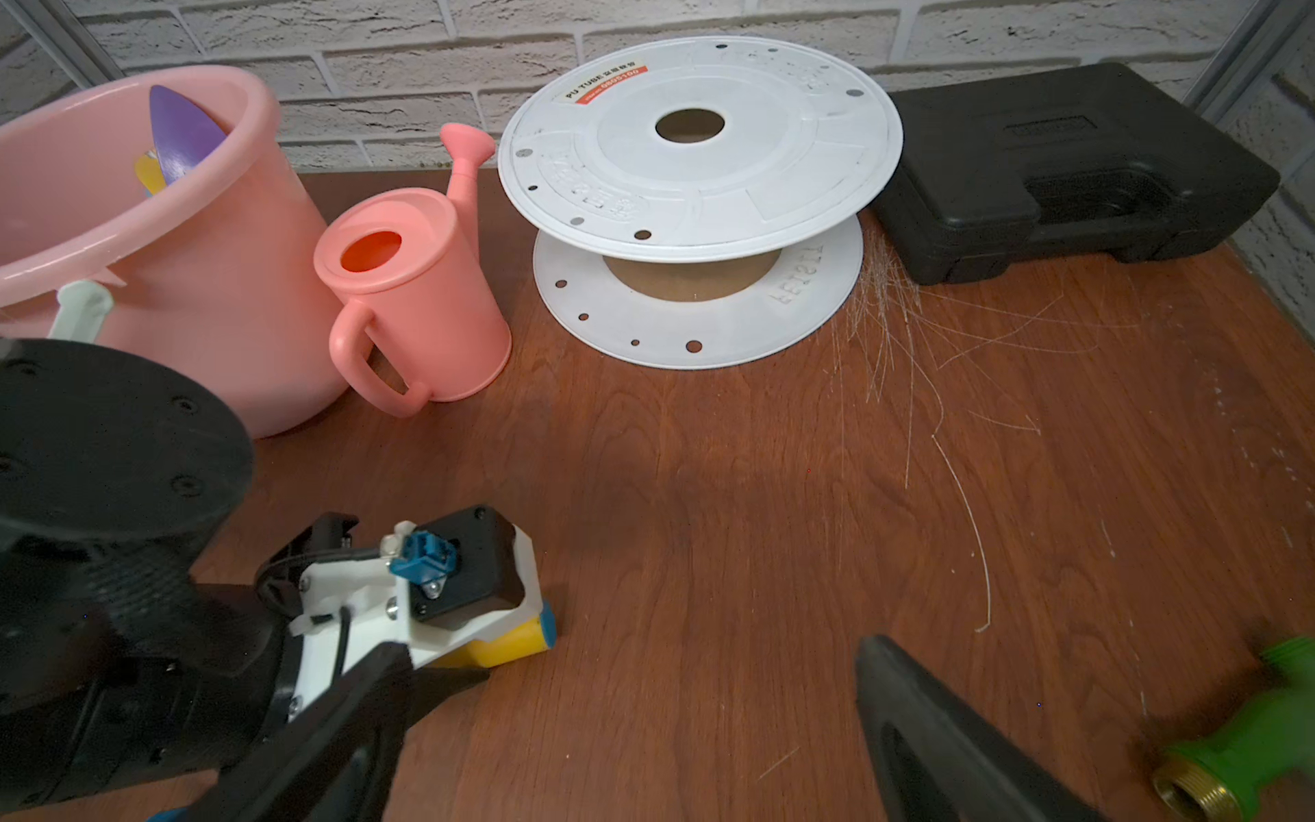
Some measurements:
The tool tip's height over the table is 183 millimeters.
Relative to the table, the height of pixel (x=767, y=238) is 101 millimeters.
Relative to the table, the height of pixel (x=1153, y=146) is 64 millimeters.
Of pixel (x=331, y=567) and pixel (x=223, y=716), pixel (x=331, y=567) is higher.
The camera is 290 millimeters above the table.
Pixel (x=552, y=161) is 101 millimeters above the table.
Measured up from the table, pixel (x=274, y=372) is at 65 millimeters.
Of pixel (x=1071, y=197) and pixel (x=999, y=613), pixel (x=999, y=613) is lower.
